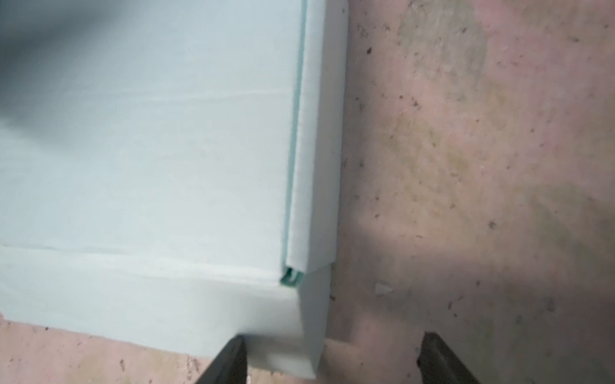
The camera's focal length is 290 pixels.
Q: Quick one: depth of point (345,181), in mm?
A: 119 millimetres
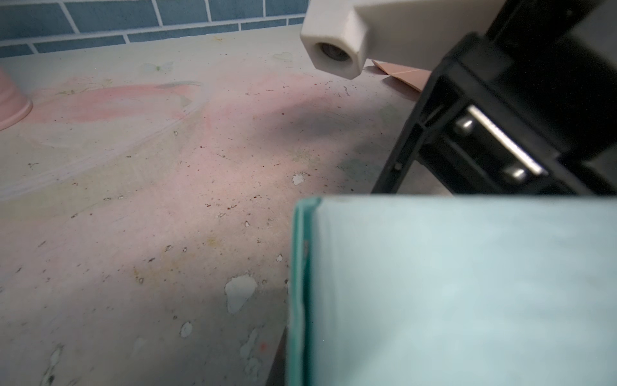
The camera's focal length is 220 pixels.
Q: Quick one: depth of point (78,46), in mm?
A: 361 millimetres
